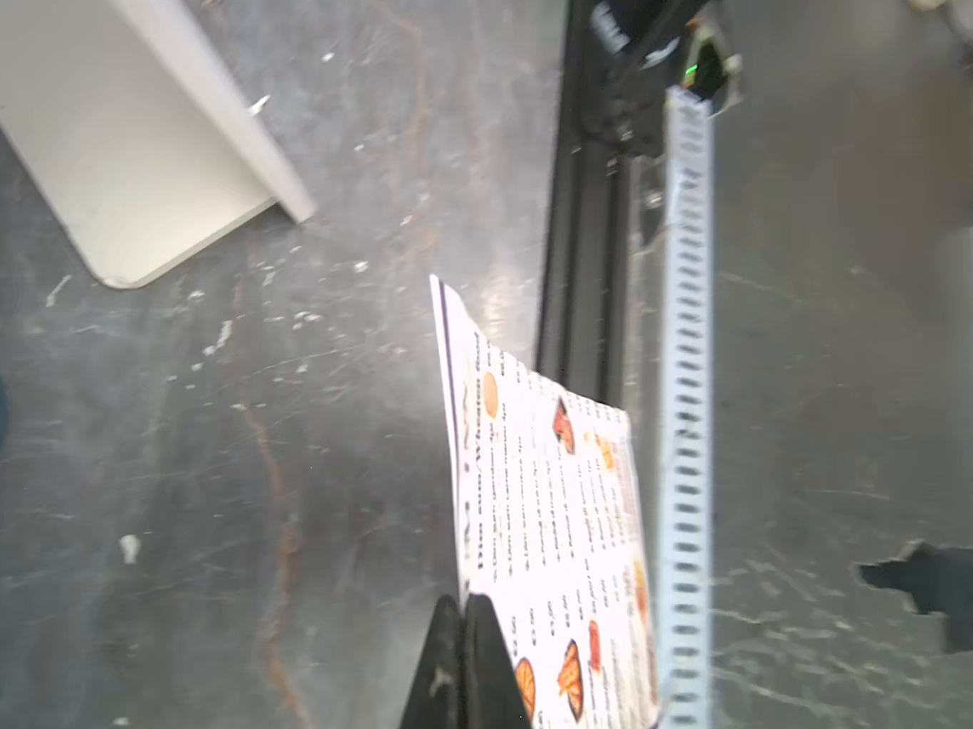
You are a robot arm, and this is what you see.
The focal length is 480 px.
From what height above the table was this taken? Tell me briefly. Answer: The lens's height over the table is 262 millimetres.
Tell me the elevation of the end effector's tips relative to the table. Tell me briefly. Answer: The fingertips are 162 millimetres off the table.
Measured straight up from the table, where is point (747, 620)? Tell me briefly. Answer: Point (747, 620) is 0 millimetres above the table.
